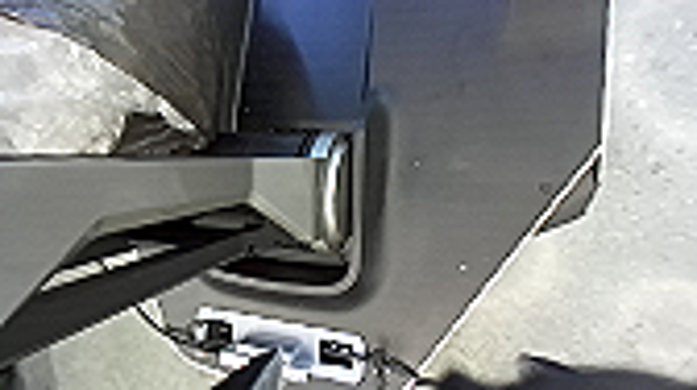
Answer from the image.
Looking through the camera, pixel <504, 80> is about 37.1 centimeters away.
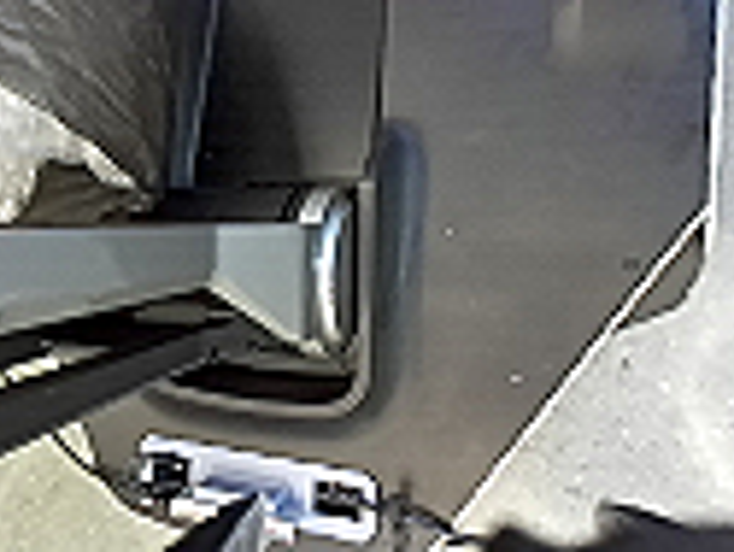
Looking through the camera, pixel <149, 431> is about 48.0 centimeters away.
